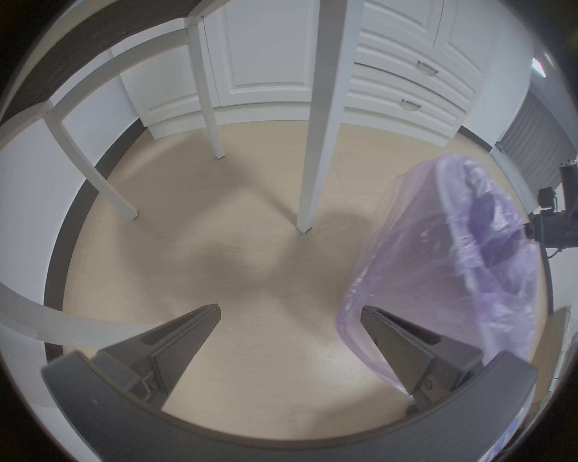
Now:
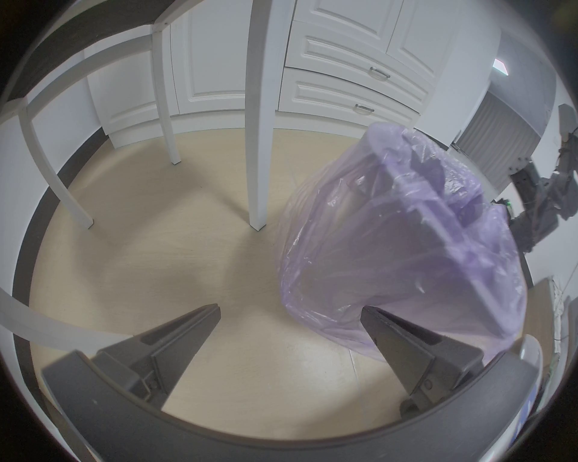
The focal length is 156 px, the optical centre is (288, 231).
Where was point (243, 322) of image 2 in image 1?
[286, 319]
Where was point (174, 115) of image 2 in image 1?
[216, 107]
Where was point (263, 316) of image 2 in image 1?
[304, 315]
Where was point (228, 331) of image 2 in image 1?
[271, 326]
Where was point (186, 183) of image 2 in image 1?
[232, 179]
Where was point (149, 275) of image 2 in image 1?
[199, 269]
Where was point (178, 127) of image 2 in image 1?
[220, 119]
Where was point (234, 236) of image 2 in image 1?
[281, 237]
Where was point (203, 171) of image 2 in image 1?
[249, 167]
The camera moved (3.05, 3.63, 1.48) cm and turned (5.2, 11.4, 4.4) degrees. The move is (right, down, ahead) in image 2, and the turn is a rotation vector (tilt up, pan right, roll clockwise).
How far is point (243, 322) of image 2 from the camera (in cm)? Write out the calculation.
In image 1: (286, 319)
Lens distortion: too large to triangulate
Estimated depth ≈ 22.1 cm
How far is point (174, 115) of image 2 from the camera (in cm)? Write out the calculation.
In image 1: (216, 107)
Lens distortion: too large to triangulate
Estimated depth ≈ 44.1 cm
